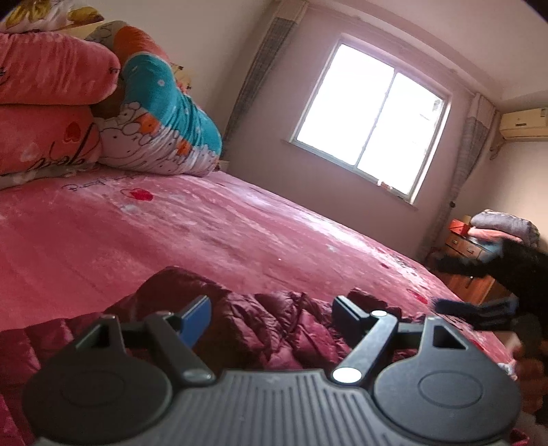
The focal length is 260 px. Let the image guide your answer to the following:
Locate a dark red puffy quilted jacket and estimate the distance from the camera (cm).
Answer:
(260, 326), 19.9 cm

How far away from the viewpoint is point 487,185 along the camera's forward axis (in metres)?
1.90

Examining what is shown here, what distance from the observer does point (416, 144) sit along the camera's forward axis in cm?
216.9

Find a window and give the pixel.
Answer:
(373, 120)

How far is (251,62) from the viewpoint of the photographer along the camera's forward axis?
2157mm

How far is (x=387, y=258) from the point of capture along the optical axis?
1082 millimetres

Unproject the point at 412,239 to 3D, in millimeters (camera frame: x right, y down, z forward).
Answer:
(1376, -25, 2290)

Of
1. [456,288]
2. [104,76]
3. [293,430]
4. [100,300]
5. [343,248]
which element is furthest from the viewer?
[456,288]

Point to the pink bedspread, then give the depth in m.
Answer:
(206, 233), 0.517 m

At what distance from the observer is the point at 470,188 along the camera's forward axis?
6.544 ft

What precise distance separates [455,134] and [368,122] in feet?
3.18

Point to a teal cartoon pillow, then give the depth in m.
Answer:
(164, 124), 0.611 m

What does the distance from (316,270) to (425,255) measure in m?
2.19

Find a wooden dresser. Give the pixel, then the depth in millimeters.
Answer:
(469, 250), 1624 millimeters

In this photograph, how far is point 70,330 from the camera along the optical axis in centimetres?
16.7

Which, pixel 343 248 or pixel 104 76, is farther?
pixel 343 248

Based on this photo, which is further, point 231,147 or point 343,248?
point 231,147

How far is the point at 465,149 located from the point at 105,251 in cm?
286.5

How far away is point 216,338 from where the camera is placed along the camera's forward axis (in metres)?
0.17

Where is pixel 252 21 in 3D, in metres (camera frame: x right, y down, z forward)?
(-0.201, -2.235, 1.894)

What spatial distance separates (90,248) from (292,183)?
218.4 cm

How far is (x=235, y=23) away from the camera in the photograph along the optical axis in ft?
5.58
